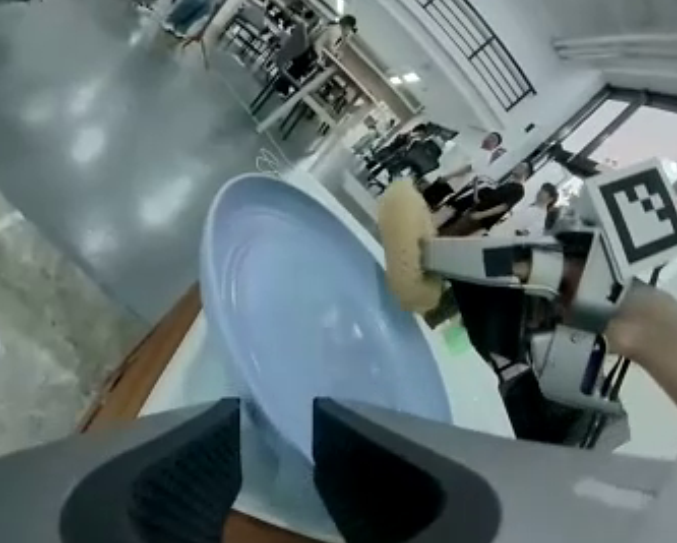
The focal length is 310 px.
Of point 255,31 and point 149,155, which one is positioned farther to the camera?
point 255,31

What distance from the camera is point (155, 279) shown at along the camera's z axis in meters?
0.69

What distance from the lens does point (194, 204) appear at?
1000 millimetres

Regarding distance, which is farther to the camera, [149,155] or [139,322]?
[149,155]

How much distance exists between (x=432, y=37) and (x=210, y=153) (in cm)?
478.3

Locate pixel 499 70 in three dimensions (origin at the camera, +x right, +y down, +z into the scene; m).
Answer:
(2.846, -3.303, 4.494)

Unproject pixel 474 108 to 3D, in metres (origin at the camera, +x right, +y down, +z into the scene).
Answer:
(2.383, -2.679, 4.764)

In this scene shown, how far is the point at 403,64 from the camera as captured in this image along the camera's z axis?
4.56m

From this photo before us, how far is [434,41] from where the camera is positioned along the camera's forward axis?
423.0 centimetres

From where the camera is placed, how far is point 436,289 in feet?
0.77

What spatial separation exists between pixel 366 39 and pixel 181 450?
5.80 metres

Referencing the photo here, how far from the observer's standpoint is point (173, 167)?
3.391 feet

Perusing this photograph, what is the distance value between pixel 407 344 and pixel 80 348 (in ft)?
2.62

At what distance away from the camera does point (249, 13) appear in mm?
3373

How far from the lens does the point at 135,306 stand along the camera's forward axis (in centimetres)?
59.8

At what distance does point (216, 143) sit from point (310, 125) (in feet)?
6.16

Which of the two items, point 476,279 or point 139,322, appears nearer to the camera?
point 476,279

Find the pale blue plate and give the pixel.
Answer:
[312, 314]
